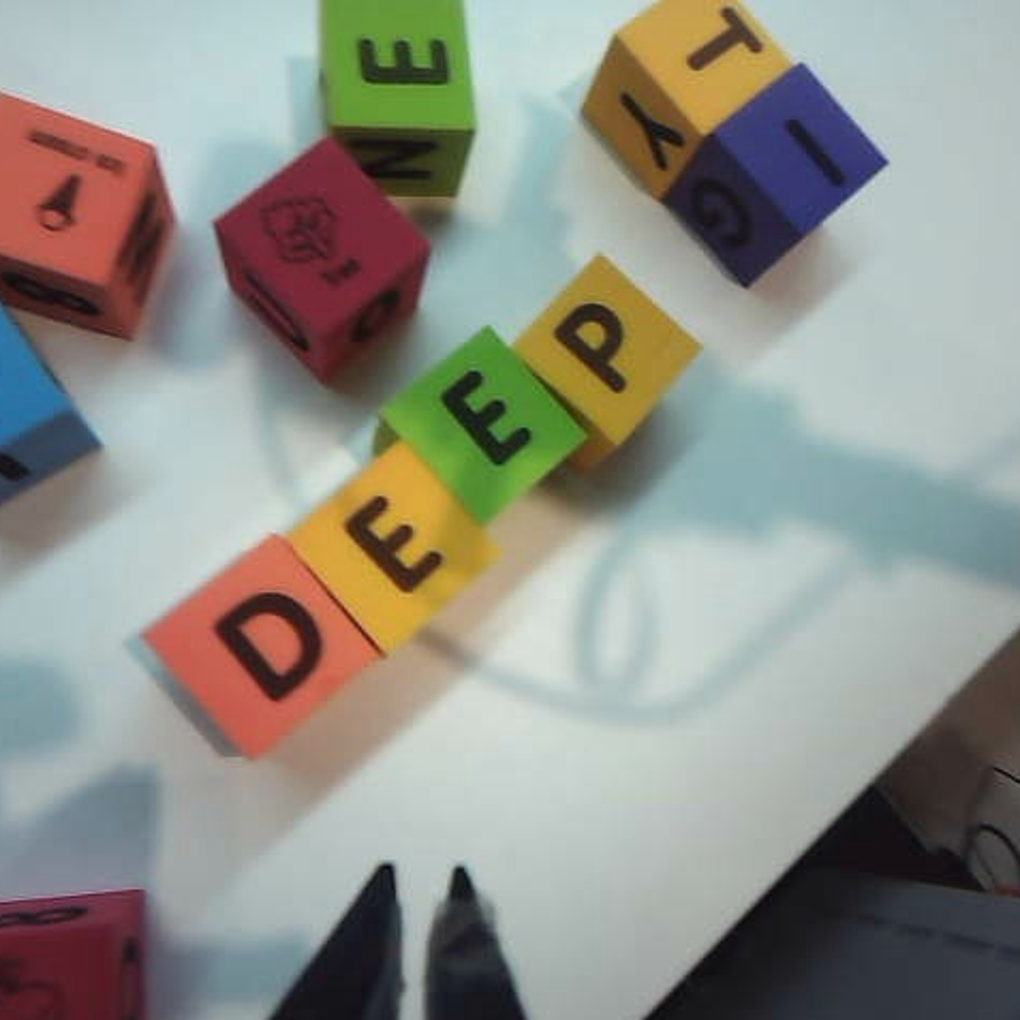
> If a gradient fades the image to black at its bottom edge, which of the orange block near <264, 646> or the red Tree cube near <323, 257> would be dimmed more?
The orange block.
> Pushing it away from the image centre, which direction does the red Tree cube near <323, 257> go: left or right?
Left.
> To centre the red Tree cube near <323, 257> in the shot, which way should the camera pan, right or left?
Left.
